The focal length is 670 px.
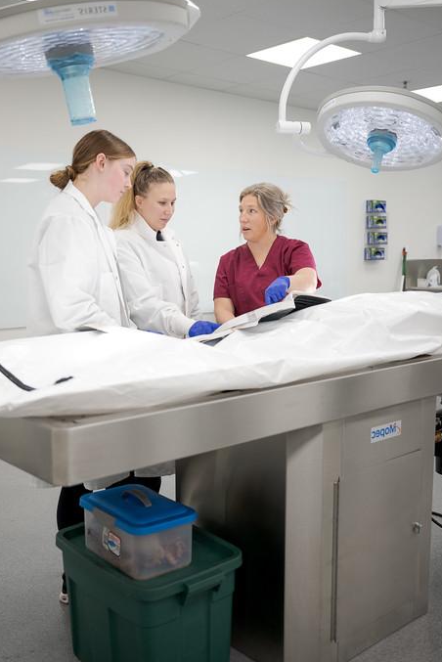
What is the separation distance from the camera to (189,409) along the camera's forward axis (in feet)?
4.18

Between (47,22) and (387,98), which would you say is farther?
(387,98)

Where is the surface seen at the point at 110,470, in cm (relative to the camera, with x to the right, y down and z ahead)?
(-19, 24, 117)

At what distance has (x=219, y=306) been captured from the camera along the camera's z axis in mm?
2897

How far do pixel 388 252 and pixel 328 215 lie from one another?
1.05m

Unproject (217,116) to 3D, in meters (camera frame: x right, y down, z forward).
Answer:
(-0.03, -1.71, 5.35)

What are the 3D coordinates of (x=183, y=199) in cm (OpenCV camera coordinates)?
(-29, -100, 513)

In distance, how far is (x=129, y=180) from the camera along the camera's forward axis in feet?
7.79

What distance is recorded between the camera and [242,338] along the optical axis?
1.67 metres

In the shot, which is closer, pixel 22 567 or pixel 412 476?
pixel 412 476

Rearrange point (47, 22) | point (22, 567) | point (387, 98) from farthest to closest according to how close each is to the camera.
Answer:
point (22, 567) > point (387, 98) > point (47, 22)

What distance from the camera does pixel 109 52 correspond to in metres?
1.33

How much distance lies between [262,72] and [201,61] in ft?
1.81

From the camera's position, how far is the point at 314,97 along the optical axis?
572cm

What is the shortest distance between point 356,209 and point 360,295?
4.76 m

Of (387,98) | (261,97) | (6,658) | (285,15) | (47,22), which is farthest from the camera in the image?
(261,97)

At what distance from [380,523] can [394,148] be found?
3.37 ft

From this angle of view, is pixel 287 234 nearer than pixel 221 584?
No

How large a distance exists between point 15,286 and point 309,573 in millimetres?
3170

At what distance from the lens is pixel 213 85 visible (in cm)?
518

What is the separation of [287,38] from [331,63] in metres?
0.64

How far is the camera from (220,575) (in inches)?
63.0

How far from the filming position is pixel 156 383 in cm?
127
